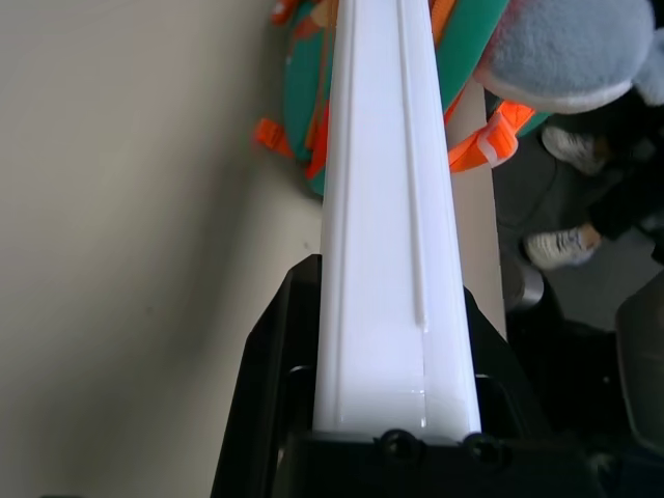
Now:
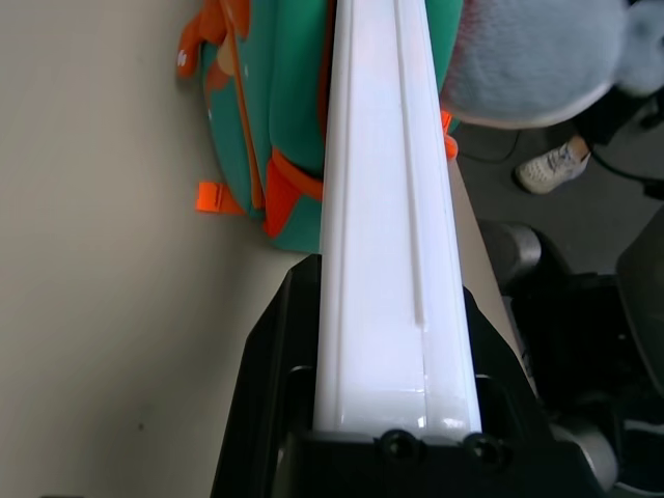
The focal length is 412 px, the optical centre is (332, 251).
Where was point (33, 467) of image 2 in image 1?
[41, 308]
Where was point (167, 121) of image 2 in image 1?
[247, 61]
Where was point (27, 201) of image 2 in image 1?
[106, 82]
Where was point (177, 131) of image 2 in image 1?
[254, 72]
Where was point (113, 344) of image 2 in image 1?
[145, 227]
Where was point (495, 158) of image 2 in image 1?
[508, 223]
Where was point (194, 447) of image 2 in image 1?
[193, 342]
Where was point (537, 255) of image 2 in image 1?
[539, 296]
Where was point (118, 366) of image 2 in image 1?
[144, 248]
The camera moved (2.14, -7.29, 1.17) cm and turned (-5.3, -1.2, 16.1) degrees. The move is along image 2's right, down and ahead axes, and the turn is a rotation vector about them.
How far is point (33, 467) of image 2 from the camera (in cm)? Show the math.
In image 1: (41, 308)
Lens distortion: small
Without the rotation = (41, 308) rotated by (5.3, 1.2, -16.1) degrees = (79, 344)
Shift in y = 344 - 467 = -123 px
Pixels from centre = 344 - 251 = 93 px
Depth = (focal length · move down - pixels from centre · move ahead) / shift = (412 · (-7.29) - 93 · 1.17) / (-123) = (-3003.48 - 108.81) / (-123) = -3112.29 / (-123) = 25.3 cm
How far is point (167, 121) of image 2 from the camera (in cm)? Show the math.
In image 1: (247, 61)
Lens distortion: small
Without the rotation = (247, 61) rotated by (5.3, 1.2, -16.1) degrees = (196, 46)
Shift in y = 46 - 121 = -75 px
Pixels from centre = 46 - 251 = -205 px
Depth = (focal length · move down - pixels from centre · move ahead) / shift = (412 · (-7.29) - (-205) · 1.17) / (-75) = (-3003.48 - (-239.85)) / (-75) = -2763.63 / (-75) = 36.8 cm
